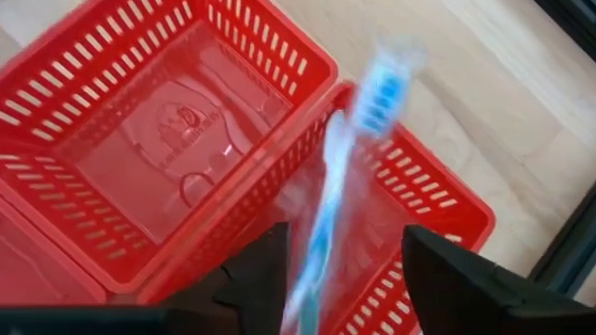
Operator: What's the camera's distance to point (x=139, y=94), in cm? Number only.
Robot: 21.8
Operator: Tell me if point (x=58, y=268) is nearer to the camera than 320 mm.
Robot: yes
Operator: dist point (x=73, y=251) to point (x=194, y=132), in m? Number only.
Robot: 0.096
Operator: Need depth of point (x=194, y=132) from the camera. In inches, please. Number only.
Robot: 8.7
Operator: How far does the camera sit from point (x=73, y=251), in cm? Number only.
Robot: 15.1
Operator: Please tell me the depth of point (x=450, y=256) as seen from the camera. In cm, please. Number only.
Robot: 7.7
